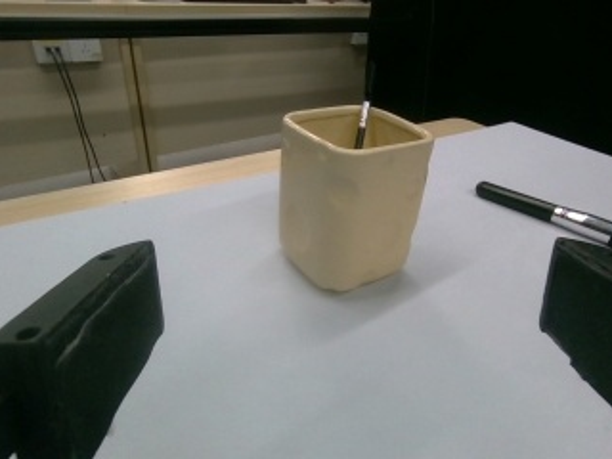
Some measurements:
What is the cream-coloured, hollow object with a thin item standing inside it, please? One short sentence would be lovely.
It is a cup-like holder.
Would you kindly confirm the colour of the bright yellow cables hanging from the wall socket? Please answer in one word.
Black
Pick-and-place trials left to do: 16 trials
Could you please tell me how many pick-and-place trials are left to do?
16 trials
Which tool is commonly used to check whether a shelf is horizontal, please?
A spirit level
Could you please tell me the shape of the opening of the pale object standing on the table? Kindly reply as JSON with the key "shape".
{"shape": "rounded square"}
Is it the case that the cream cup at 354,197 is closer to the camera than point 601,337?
no
